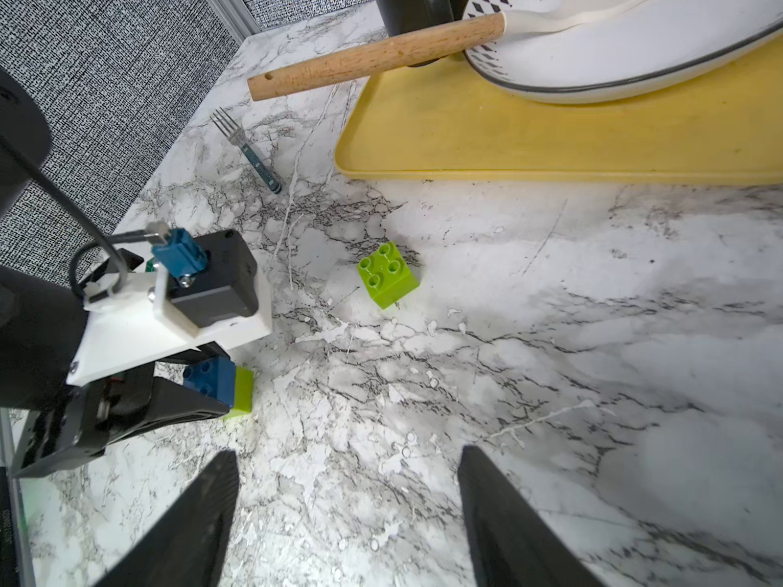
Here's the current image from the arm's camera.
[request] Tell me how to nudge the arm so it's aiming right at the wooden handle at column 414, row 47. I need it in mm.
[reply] 46 millimetres right, 123 millimetres up
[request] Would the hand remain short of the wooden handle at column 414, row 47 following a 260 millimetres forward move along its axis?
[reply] no
